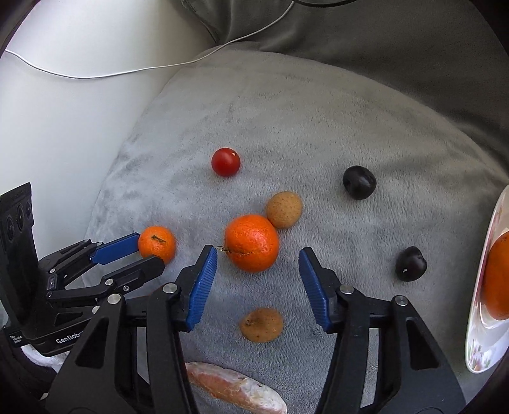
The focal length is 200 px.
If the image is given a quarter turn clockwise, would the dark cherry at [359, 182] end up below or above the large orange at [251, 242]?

below

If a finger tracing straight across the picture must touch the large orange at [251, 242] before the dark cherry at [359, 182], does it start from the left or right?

left

